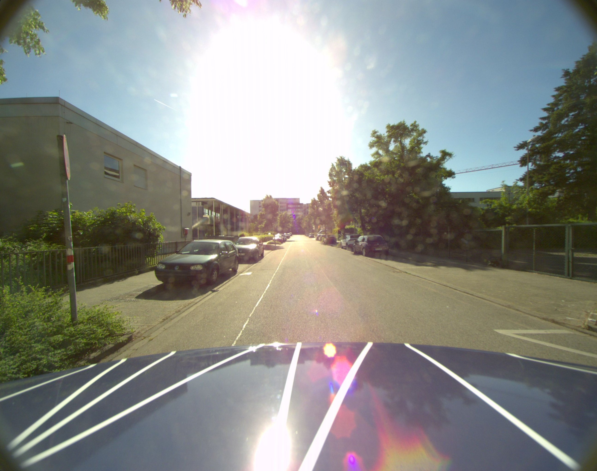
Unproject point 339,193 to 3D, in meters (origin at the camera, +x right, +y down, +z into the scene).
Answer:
(4.23, -4.78, 22.39)

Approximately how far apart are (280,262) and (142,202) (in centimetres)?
1160

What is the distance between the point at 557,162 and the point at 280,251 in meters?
32.9

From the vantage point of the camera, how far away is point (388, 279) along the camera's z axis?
8.07m

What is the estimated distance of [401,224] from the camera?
19.8 metres

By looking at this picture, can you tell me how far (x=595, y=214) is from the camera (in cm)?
2333

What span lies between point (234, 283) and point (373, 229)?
1827cm

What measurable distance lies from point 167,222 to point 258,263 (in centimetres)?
1117

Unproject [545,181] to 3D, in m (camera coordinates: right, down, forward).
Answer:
(27.03, -6.15, 23.03)

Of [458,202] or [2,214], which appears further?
[458,202]

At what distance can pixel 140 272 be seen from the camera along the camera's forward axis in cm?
877

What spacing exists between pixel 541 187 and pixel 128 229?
41.5m

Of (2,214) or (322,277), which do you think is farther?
(2,214)

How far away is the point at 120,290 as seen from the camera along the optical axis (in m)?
6.55

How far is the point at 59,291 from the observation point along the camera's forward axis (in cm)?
578

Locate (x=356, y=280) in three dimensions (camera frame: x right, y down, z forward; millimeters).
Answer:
(2130, 1598, 7868)

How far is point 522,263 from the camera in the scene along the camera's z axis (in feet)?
38.5

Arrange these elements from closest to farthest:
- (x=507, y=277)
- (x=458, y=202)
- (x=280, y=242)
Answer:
1. (x=507, y=277)
2. (x=458, y=202)
3. (x=280, y=242)

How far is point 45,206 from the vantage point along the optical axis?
10.2m

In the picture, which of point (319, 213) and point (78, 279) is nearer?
point (78, 279)

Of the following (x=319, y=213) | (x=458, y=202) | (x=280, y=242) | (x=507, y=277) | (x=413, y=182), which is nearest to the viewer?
(x=507, y=277)

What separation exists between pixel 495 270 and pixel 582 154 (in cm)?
2684

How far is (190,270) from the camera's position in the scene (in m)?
6.25
